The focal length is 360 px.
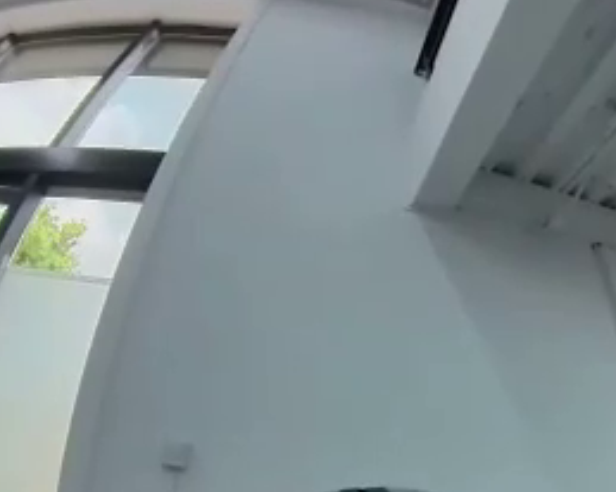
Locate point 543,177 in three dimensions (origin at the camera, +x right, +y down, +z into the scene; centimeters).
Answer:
(124.2, -41.5, 170.3)

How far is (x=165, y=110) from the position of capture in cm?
247.5

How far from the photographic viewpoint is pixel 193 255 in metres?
1.41

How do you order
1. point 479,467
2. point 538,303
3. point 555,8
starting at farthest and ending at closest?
point 538,303 → point 479,467 → point 555,8

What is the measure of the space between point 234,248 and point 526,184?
151.9 centimetres

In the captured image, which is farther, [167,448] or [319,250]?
[319,250]

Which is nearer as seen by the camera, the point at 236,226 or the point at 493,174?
the point at 236,226

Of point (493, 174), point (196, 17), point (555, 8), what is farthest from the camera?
point (196, 17)

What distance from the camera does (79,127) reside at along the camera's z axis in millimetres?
2277

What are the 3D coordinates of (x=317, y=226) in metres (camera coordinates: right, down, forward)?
(0.039, -0.082, 1.537)

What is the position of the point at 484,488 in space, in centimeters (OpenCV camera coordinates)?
(60.2, 83.1, 96.5)

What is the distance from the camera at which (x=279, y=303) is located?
1322 millimetres

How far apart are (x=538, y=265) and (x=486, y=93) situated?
0.91 m

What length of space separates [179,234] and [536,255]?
166.7 cm

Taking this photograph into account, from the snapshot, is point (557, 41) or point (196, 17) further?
point (196, 17)

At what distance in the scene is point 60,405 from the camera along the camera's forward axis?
131.9cm

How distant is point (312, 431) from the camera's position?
106.5 cm

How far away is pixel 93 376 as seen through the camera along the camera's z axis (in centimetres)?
110.1

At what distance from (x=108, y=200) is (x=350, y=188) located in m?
1.36

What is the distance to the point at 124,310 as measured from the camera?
1249 mm

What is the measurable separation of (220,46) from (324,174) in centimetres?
215.3

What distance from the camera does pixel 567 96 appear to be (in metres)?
1.32

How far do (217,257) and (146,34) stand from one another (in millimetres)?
2750
